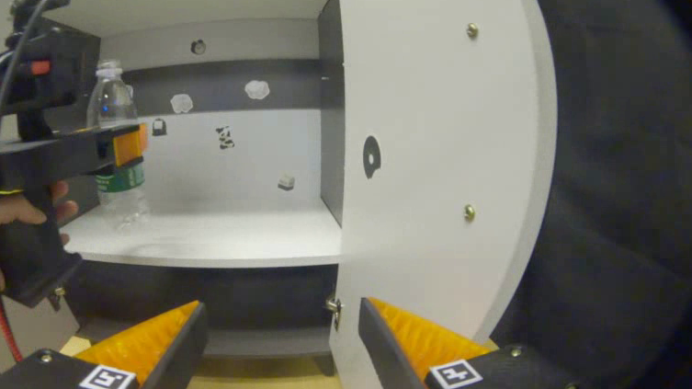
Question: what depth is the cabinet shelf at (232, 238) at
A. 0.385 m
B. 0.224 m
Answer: A

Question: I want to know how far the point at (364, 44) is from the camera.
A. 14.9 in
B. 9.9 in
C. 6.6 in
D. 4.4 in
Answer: B

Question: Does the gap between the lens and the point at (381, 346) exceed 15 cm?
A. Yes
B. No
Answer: B

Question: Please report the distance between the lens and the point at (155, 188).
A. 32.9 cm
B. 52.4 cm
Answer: B

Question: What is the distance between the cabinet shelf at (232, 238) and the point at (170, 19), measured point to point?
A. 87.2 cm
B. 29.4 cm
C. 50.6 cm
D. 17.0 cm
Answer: C

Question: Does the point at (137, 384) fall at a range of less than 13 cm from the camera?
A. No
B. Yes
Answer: B

